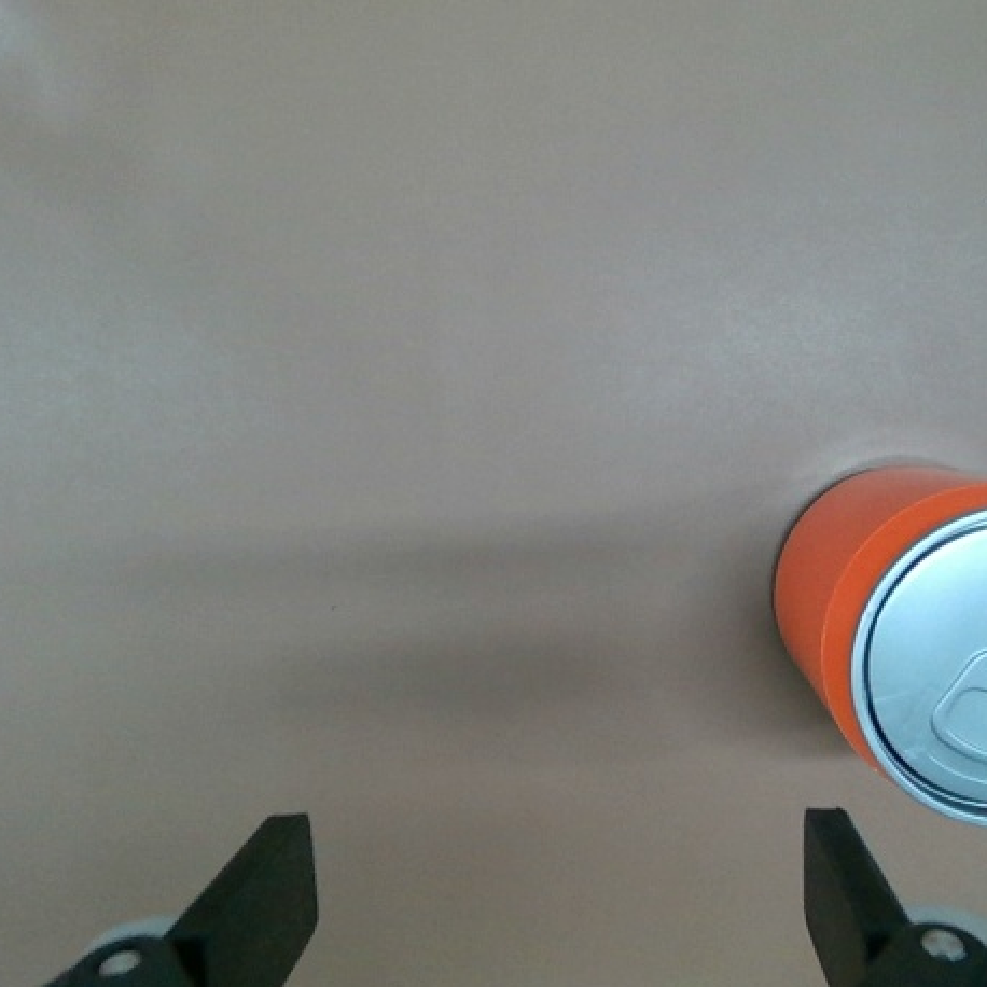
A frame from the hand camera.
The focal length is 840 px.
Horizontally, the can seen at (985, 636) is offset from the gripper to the right.
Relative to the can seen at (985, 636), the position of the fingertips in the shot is lower.
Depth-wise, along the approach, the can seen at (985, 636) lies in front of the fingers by 24.4 centimeters.
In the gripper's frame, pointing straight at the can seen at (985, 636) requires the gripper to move down.
